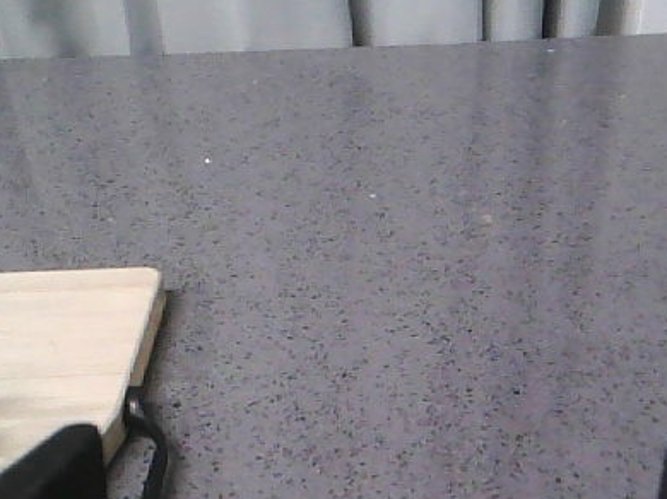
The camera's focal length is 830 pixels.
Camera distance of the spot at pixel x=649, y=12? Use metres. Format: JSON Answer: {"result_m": 0.696}
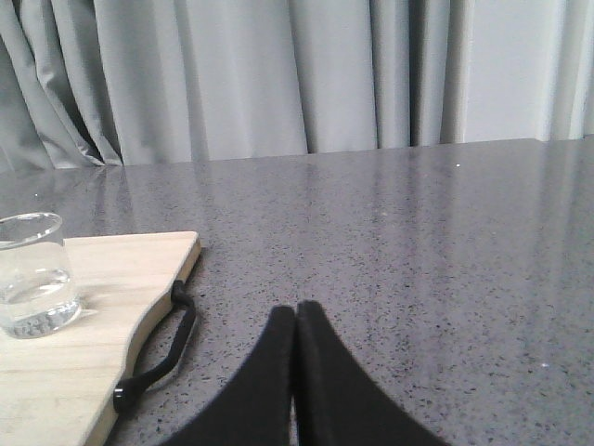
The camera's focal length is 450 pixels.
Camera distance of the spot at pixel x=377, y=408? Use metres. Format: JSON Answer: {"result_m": 0.070}
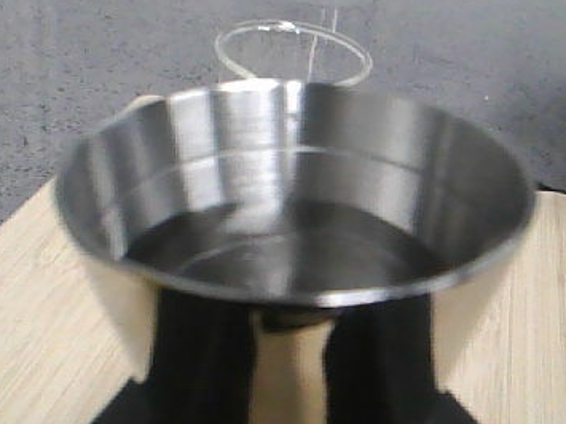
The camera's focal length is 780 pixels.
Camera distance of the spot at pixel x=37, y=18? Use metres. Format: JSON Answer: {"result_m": 0.436}
